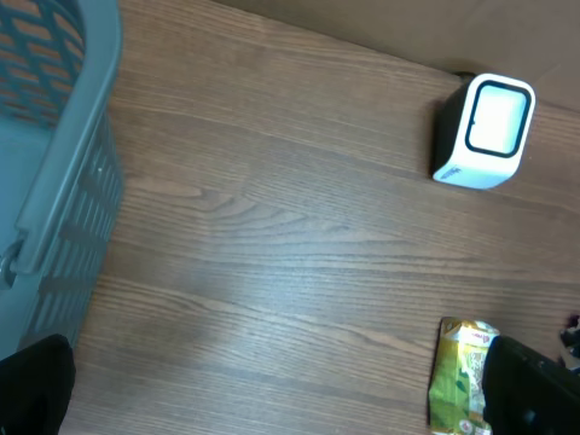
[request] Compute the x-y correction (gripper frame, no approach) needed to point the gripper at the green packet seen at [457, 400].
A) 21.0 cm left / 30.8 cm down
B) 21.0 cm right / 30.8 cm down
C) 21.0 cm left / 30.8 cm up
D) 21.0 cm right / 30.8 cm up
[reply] B)
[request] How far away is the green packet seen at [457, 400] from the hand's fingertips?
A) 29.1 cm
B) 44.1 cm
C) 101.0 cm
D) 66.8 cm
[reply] B)
